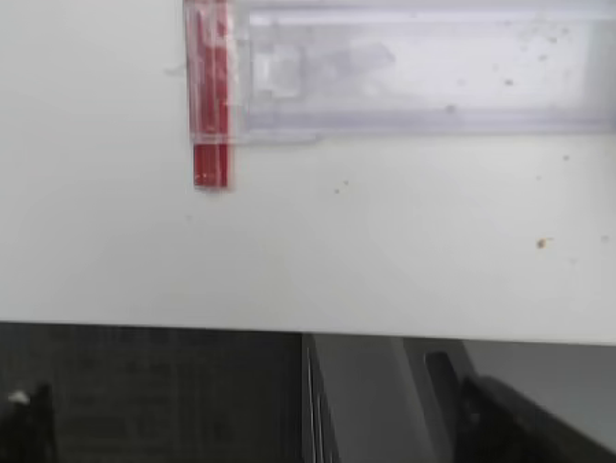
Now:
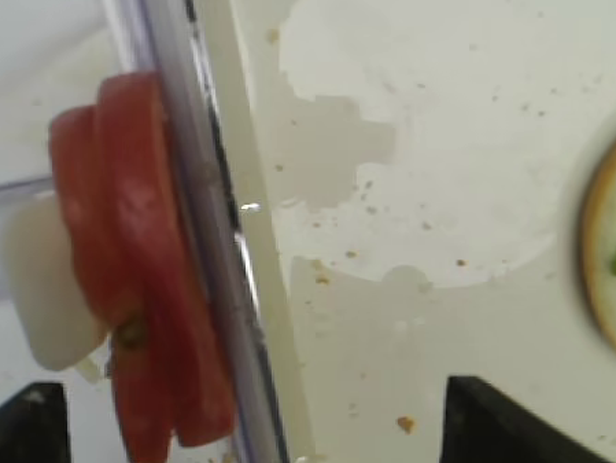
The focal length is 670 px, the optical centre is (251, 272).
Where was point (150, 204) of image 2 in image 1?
out of view
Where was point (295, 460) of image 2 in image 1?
out of view
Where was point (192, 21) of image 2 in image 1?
out of view
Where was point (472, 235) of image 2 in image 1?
out of view
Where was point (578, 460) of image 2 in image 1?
on the gripper
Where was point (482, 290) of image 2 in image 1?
out of view
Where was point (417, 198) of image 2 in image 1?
out of view
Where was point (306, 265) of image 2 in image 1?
out of view
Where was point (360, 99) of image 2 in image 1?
out of view
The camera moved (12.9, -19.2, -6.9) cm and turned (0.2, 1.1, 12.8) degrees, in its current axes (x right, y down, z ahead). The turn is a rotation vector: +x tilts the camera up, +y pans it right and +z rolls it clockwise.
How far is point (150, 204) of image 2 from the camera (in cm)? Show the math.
In image 1: out of view, so can't triangulate
Depth ≈ 13.8 cm
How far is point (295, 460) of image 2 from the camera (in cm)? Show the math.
In image 1: out of view, so can't triangulate
Depth ≈ 23.3 cm
